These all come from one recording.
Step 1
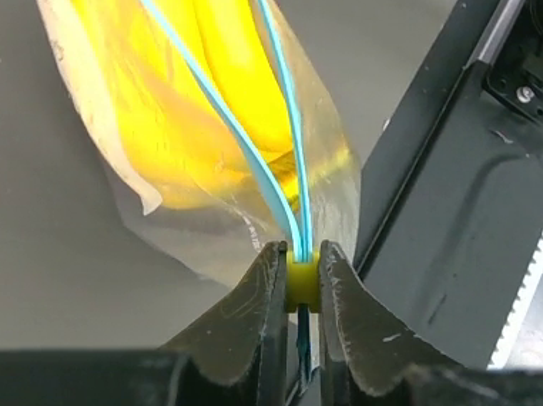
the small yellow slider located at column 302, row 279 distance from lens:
12.9 centimeters
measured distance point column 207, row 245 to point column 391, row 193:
14.6 centimeters
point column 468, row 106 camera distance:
44.1 centimeters
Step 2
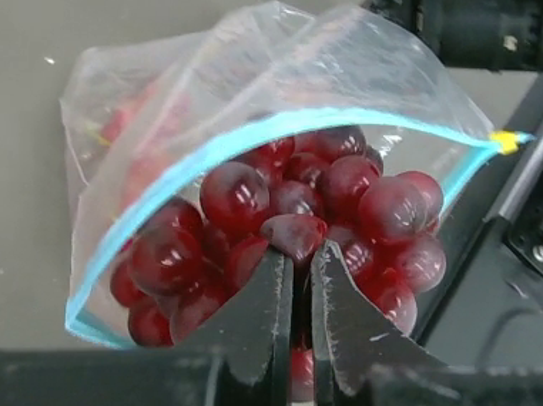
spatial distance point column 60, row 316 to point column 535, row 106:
48.4 centimeters
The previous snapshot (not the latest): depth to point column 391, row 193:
42.0 centimeters
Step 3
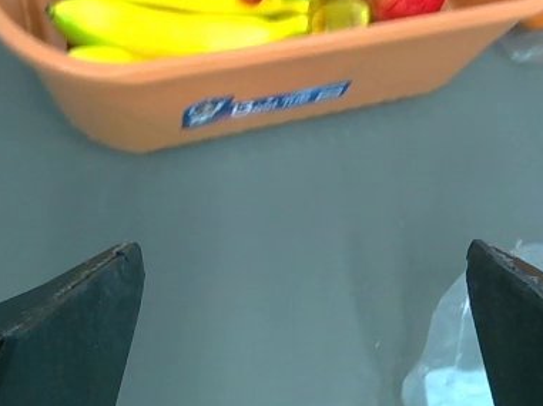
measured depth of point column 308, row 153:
46.1 centimeters
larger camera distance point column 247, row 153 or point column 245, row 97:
point column 247, row 153
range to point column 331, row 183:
45.8 centimeters
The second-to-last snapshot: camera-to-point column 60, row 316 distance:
34.4 centimeters
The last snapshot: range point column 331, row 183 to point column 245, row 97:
13.2 centimeters
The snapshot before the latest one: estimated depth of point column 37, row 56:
38.9 centimeters
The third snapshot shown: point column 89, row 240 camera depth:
41.5 centimeters
